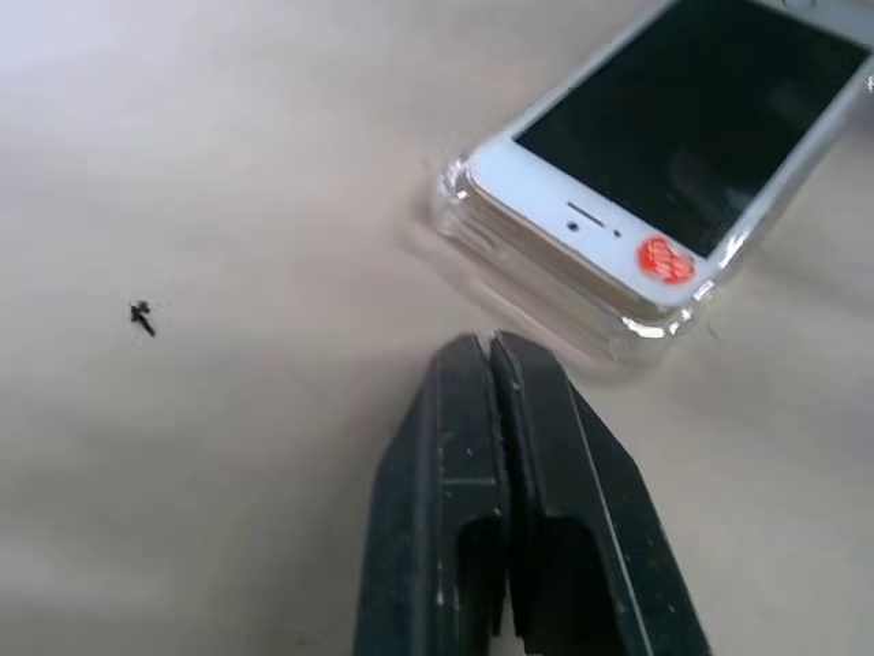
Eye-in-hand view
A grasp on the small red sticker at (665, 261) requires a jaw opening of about 0.4 inches.
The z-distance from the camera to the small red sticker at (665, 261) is 4.1 inches.
